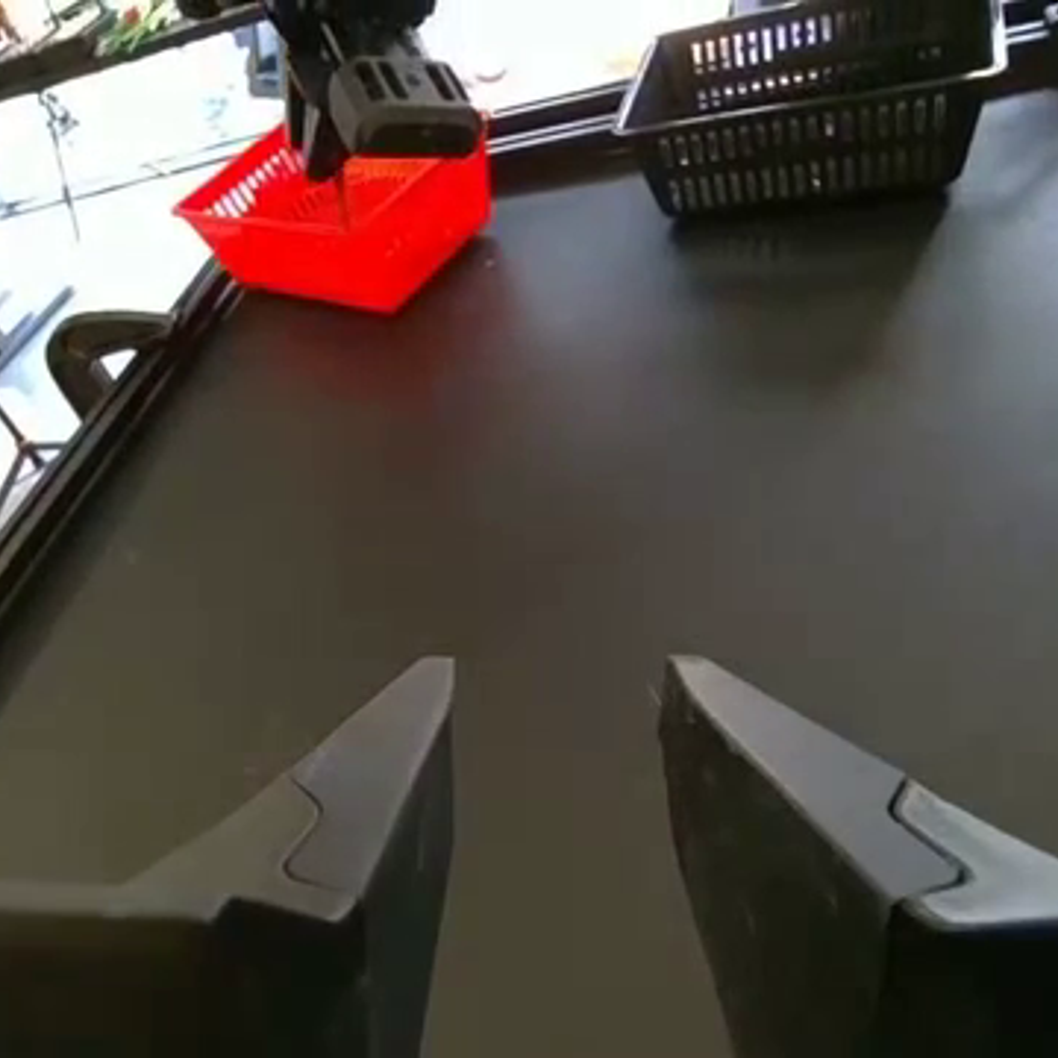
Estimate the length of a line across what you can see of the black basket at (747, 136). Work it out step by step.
Physical size ≈ 14.8 cm
Edges: (617, 120), (983, 87)
Size in the image = sqrt((983 - 617)^2 + (120 - 87)^2) = 367 px
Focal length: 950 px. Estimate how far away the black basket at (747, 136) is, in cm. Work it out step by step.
Depth = focal length * physical size / size in the image = 950 * 14.8 / 367 = 38.3 cm
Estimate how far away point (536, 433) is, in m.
0.373
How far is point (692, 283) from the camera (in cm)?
41.5
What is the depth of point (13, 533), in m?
0.413
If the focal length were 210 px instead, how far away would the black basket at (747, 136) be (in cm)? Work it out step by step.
Depth = focal length * physical size / size in the image = 210 * 14.8 / 367 = 8.5 cm
